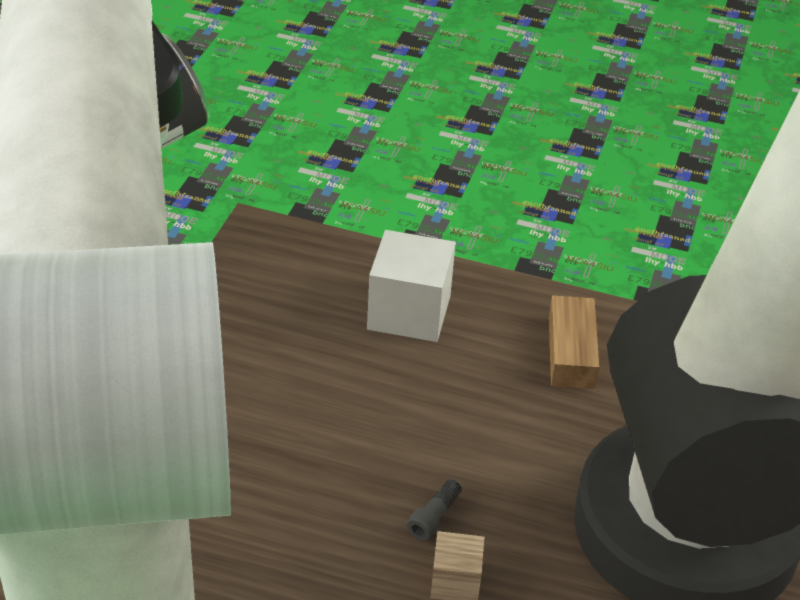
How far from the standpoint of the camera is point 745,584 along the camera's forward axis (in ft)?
2.828

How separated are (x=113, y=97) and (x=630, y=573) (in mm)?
453

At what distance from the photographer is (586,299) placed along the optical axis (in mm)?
1062

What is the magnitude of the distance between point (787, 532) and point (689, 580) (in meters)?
0.076

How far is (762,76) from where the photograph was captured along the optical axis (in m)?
2.955

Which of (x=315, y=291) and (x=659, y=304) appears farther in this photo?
(x=315, y=291)

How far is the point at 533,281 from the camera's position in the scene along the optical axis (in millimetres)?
1106

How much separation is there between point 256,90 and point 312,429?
1925mm

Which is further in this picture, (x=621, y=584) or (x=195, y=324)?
(x=621, y=584)

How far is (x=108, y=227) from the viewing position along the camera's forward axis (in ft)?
1.674

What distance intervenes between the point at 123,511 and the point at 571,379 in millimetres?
591

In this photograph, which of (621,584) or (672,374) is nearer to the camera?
(672,374)

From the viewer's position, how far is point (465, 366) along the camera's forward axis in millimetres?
1035

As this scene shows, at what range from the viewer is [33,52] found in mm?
610

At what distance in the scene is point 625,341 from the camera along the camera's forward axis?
2.849 feet

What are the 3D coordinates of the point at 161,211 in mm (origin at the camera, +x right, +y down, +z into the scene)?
(-92, -34, 563)

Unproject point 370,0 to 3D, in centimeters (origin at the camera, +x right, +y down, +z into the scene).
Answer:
(-6.2, -63.4, 310.2)
